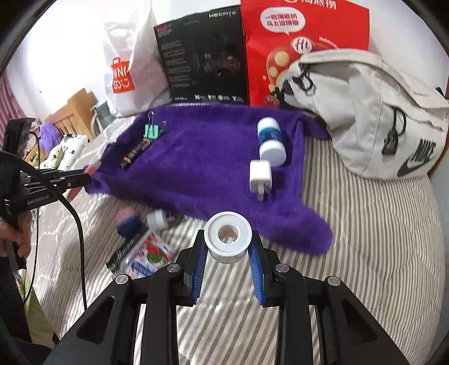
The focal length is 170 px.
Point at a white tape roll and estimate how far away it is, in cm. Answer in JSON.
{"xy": [228, 233], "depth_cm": 10.9}
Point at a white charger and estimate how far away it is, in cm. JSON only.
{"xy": [259, 168], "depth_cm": 20.0}
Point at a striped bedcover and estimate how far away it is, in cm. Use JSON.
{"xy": [222, 328], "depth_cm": 12.8}
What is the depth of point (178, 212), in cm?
20.3
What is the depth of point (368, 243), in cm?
15.3
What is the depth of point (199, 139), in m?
0.292
